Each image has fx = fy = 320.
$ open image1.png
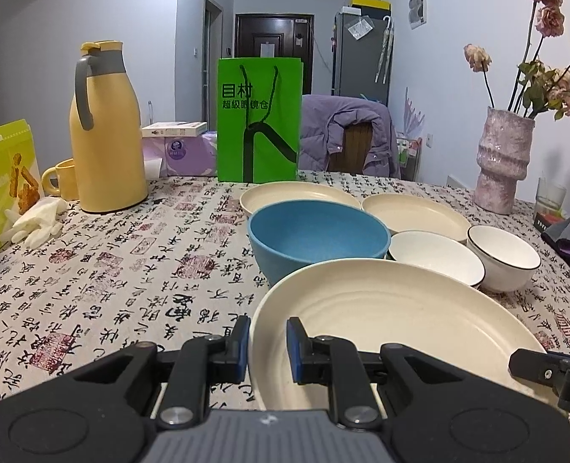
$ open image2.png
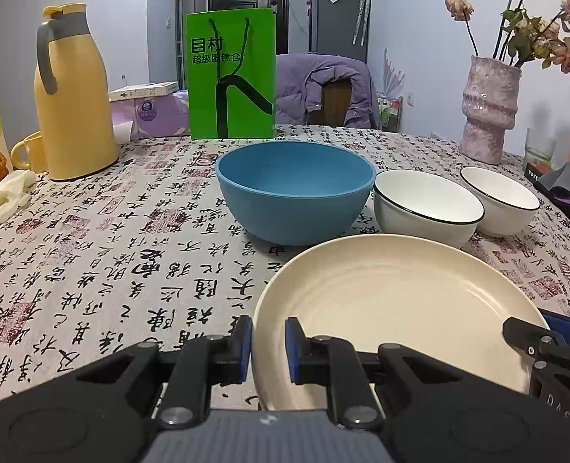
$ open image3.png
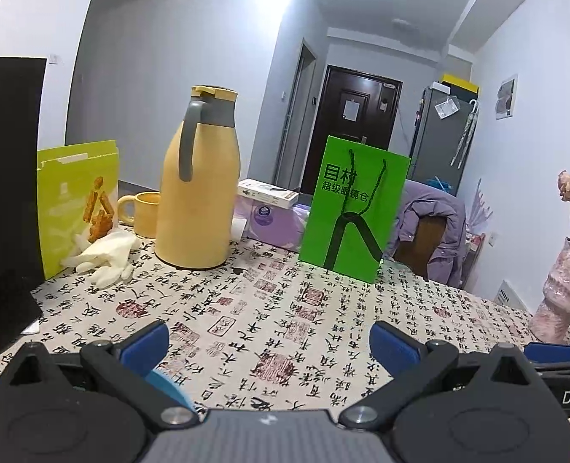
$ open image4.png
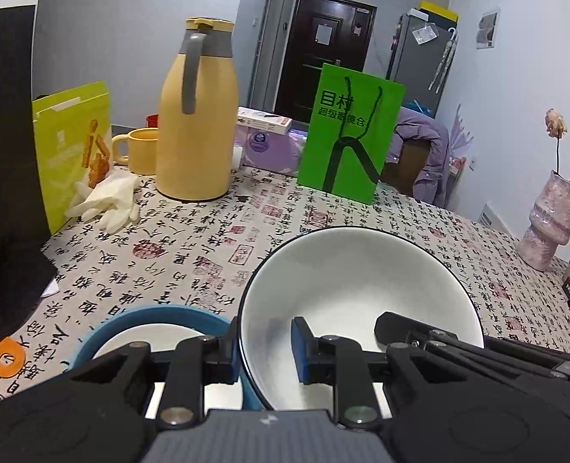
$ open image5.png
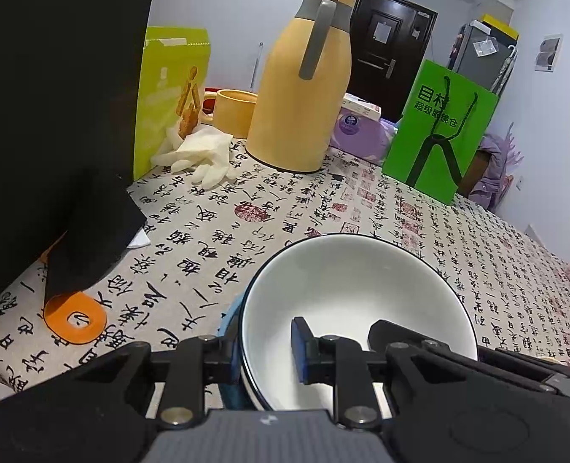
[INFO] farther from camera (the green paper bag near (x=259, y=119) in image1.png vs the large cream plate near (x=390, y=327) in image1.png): the green paper bag
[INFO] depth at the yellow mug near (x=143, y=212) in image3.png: 59.8 centimetres
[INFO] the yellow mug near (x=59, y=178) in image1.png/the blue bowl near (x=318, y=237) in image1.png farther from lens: the yellow mug
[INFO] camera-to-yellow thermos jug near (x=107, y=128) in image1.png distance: 44.5 centimetres
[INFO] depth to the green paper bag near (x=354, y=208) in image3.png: 62.1 centimetres
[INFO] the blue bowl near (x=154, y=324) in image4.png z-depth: 22.7 centimetres
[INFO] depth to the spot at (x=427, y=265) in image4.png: 15.4 centimetres
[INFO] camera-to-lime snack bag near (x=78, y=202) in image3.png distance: 43.0 centimetres
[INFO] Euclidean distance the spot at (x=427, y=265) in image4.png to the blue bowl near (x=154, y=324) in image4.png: 20.2 centimetres
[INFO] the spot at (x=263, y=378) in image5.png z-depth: 11.6 centimetres
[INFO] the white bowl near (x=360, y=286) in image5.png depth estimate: 17.0 centimetres
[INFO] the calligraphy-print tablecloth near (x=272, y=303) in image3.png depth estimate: 49.0 centimetres
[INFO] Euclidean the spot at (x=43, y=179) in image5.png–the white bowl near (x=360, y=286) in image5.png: 26.4 centimetres
